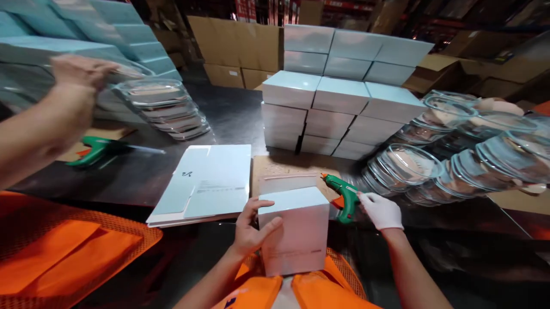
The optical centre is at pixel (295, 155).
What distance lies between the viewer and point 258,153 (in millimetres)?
512

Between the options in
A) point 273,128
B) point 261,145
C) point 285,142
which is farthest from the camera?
point 261,145

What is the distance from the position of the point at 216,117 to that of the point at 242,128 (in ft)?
0.547

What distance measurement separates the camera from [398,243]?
26.4 centimetres

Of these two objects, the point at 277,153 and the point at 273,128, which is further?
the point at 277,153

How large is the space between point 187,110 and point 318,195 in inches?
21.04

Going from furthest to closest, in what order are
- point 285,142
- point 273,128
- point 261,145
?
point 261,145, point 285,142, point 273,128

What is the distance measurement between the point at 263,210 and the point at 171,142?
0.620m

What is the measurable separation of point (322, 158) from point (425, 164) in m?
0.309

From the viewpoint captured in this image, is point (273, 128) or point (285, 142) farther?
point (285, 142)

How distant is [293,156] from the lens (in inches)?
21.74

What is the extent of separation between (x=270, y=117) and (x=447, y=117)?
455 millimetres

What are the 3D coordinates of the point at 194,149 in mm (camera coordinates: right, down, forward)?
(-302, -24, 410)

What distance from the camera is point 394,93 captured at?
36.8 cm

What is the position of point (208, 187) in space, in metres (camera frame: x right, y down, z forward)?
(-0.212, 0.105, 0.334)

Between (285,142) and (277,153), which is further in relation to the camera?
(277,153)

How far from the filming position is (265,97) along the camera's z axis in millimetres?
335

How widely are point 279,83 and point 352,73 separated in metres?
0.231

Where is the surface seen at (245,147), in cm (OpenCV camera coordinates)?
(-16.1, -3.4, 44.3)

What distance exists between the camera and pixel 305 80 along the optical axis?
334mm

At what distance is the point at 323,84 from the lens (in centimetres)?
33.2

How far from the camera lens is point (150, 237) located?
1.400 ft

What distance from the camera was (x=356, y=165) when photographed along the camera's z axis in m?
0.514
